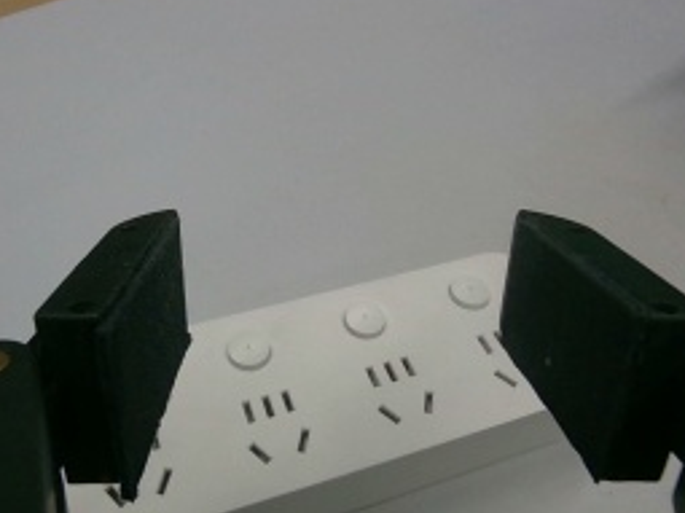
**Question:** Find the real distance, not the image one, between the strip at (342,412) and point (245,38). I need it in cm.
**Answer:** 32.3

**Question:** Distance of the strip at (342,412) from the lens in cm?
**Answer:** 17.9

**Question:** At what distance from the camera does point (226,286) appear in cm?
**Answer:** 25.2

**Question:** For this image, determine the depth of point (170,4). I need it in cm.
**Answer:** 45.8

**Question:** Is point (552,181) out past 18 cm from the camera?
**Answer:** yes

**Question:** Estimate depth: point (65,135). I need it in cm.
**Answer:** 32.3

**Question:** Camera distance of point (627,173) in cm?
**Answer:** 33.0

